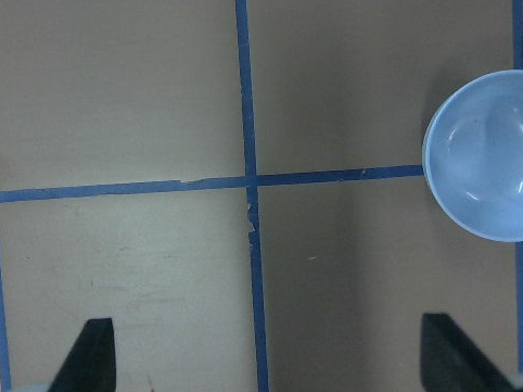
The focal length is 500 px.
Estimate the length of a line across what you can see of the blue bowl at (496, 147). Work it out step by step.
Actual size ≈ 13.3 cm
Edge pixels: (496, 73), (496, 239)
Apparent size = 239 − 73 = 166 px
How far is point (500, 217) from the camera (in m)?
0.42
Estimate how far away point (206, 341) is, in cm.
46.7
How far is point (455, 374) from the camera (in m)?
0.12
